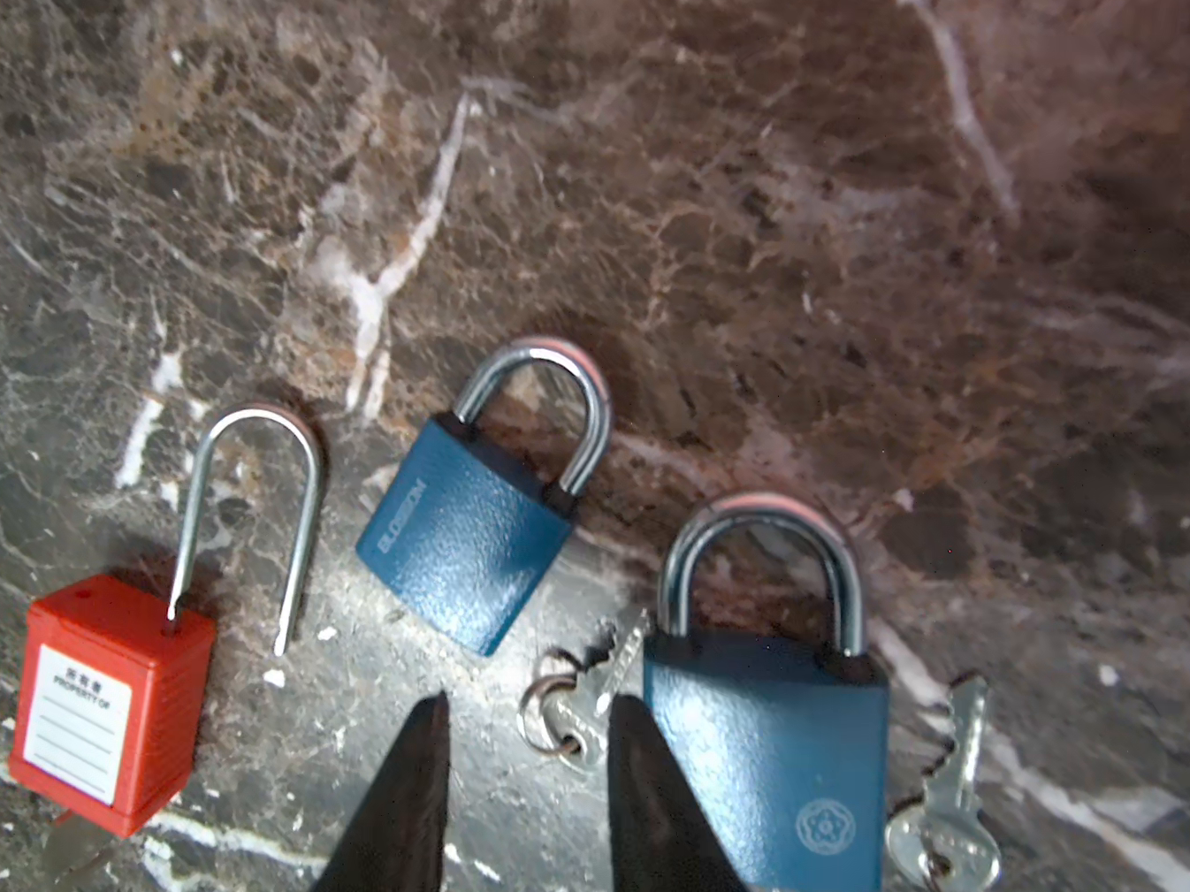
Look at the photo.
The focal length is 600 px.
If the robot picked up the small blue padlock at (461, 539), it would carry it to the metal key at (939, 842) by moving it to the right in the frame.
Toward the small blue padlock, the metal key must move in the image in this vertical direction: up.
